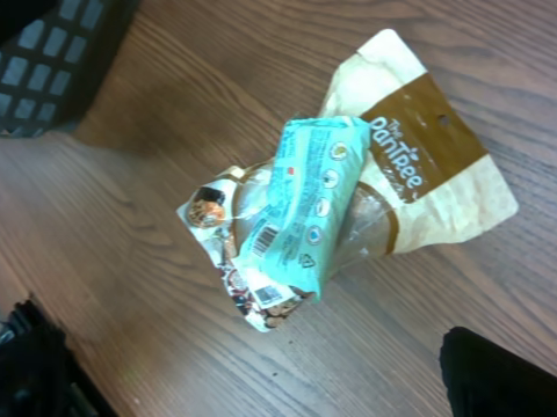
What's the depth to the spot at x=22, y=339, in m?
0.078
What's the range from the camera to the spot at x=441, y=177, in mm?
248
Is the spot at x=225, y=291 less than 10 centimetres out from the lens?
No
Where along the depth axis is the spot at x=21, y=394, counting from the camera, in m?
0.077
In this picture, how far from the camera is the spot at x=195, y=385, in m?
0.365
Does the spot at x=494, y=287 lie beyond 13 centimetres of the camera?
Yes
